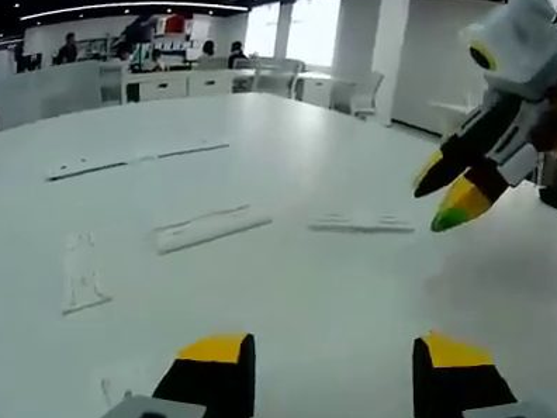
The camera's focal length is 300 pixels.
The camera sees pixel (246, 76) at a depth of 249.4 centimeters.
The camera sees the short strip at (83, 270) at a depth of 18.3 centimeters.
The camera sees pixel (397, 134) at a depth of 63.6 centimeters.
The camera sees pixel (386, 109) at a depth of 381.7 centimeters.
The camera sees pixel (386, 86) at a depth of 367.0 centimeters.
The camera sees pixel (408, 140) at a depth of 59.2 centimeters.
